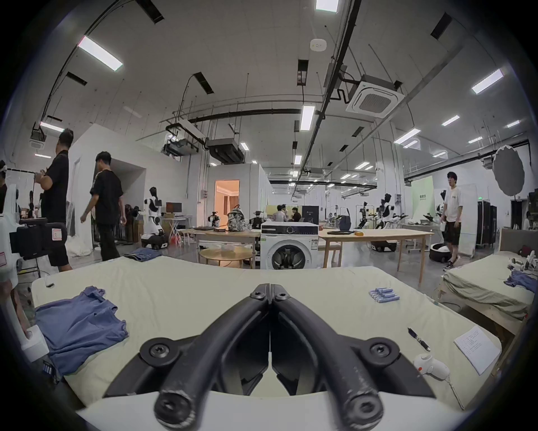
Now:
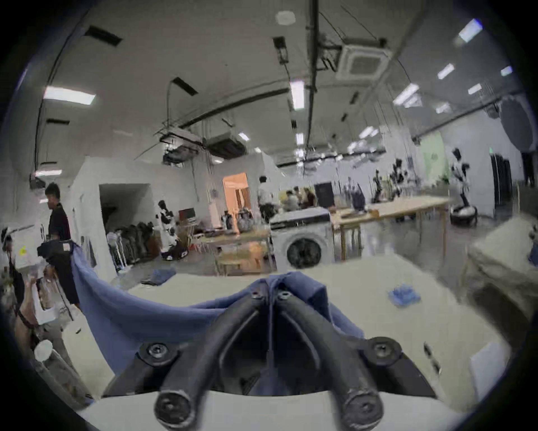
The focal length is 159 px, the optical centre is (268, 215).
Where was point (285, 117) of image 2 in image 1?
[288, 136]
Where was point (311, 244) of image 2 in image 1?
[295, 254]
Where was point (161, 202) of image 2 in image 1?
[153, 189]
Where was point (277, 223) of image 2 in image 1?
[269, 226]
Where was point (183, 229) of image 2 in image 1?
[167, 221]
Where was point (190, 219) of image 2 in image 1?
[176, 213]
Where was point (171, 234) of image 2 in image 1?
[156, 223]
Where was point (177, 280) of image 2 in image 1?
[163, 261]
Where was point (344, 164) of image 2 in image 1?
[334, 192]
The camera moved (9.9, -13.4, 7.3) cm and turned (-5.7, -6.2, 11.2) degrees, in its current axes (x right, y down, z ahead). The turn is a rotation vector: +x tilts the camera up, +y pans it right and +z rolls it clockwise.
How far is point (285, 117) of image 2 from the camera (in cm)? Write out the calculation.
In image 1: (288, 136)
Lens distortion: too large to triangulate
Depth ≈ 725.3 cm
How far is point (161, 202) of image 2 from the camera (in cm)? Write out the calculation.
In image 1: (153, 189)
Lens distortion: too large to triangulate
Depth ≈ 348.8 cm
